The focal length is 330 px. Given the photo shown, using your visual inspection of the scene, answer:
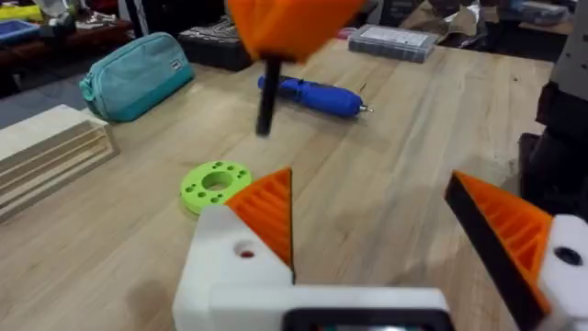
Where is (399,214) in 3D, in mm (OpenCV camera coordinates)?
(128, 54, 398)

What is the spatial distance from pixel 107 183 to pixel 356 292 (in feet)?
1.421

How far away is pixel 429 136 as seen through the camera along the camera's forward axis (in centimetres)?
53.3

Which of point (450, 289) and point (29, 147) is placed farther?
point (29, 147)

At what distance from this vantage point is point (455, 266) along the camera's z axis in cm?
34.2

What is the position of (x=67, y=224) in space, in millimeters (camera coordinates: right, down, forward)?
(-259, 65, 387)

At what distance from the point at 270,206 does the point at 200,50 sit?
2.202 ft

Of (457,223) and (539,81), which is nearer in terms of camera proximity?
(457,223)

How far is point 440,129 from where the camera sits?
55.0cm

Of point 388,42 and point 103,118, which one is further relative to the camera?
point 388,42

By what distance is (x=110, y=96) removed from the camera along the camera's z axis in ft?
1.768

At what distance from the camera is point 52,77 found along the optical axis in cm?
138.7

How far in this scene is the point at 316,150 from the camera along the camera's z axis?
0.503m

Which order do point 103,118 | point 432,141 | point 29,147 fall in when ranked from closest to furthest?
1. point 29,147
2. point 432,141
3. point 103,118

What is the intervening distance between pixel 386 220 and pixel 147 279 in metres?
0.265

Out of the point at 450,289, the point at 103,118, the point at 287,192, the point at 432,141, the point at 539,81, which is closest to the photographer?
the point at 287,192

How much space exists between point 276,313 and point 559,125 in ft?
1.319

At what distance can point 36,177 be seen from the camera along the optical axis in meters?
0.431

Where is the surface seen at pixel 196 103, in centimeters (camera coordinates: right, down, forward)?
(-17.7, -12.2, 62.3)

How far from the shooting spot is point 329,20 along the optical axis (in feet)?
0.258

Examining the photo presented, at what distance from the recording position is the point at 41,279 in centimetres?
32.9

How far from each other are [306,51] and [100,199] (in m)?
0.418

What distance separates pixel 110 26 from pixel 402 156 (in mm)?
1392
